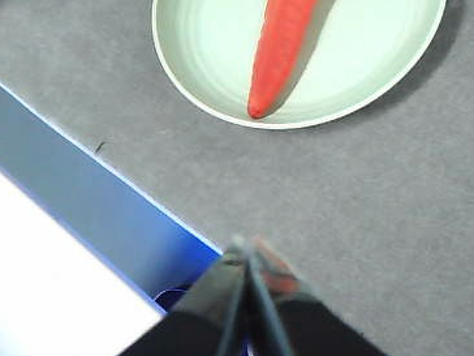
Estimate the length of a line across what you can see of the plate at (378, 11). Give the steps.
Physical span ~ 19.9 cm
Opposite edges: (154, 0), (446, 0)
Span in the image = 446 - 154 = 292 px
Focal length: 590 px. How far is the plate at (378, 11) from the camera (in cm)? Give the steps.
Depth = focal length * physical span / span in the image = 590 * 19.9 / 292 = 40.2 cm
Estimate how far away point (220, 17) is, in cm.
43.3
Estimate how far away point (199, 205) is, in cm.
38.9
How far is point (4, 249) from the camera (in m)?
0.414
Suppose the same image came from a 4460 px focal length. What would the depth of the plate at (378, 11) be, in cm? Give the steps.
Depth = focal length * physical span / span in the image = 4460 * 19.9 / 292 = 304.0 cm
